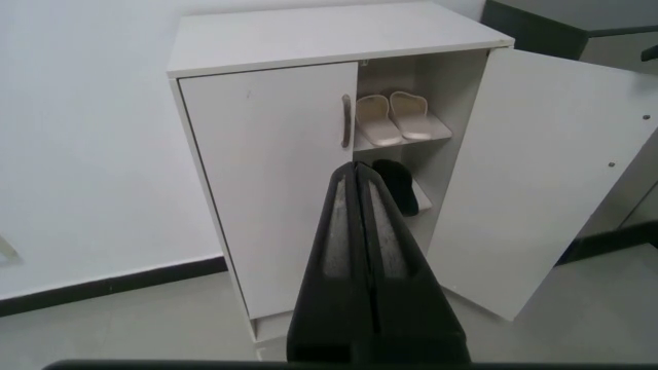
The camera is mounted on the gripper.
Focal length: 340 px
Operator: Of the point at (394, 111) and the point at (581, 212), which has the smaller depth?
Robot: The point at (581, 212)
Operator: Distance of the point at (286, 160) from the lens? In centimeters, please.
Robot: ~51.7 cm
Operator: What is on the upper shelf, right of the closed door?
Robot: A pair of light-coloured slippers
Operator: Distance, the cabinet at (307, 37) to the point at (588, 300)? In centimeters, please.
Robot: ~111.9 cm
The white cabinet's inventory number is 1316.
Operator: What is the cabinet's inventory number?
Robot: 1316
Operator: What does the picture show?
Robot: A dark gripper points toward a white cabinet with its right door open, showing footwear on the shelves inside.
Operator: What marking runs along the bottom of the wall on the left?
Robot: A dark horizontal band
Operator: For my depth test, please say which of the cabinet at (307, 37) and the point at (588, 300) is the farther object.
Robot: The point at (588, 300)
